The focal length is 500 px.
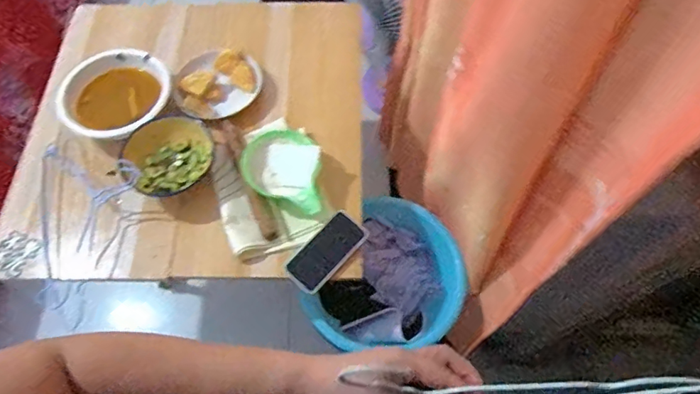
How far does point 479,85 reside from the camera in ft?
2.025

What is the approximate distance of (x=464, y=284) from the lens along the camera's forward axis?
105.6cm

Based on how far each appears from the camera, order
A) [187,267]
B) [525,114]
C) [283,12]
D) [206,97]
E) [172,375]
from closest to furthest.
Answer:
[172,375] < [525,114] < [187,267] < [206,97] < [283,12]

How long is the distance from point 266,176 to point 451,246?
438 mm

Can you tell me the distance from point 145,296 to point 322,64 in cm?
64.9

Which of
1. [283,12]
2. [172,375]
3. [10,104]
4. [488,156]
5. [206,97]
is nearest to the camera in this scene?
[172,375]

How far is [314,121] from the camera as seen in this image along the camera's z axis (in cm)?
105.2

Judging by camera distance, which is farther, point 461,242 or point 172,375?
point 461,242

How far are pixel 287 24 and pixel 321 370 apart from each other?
39.22 inches

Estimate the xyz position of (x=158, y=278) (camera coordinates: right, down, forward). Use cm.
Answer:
(-34.2, 14.5, 89.5)

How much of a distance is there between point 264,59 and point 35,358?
0.944 metres

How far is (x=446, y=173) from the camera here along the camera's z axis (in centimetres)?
81.8

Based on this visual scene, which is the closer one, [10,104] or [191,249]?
[191,249]

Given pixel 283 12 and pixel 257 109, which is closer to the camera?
pixel 257 109

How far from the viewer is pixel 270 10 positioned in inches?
48.19

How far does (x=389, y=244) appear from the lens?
1112 mm

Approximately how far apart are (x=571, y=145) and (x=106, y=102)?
2.968 feet

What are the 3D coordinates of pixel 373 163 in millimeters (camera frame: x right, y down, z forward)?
(75, -104, 1569)

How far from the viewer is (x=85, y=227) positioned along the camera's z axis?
91.8 cm

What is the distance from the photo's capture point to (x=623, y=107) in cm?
49.6

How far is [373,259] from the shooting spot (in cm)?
108.8

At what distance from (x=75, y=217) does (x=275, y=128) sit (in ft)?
1.338

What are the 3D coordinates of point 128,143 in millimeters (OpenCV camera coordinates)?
(-417, -101, 940)
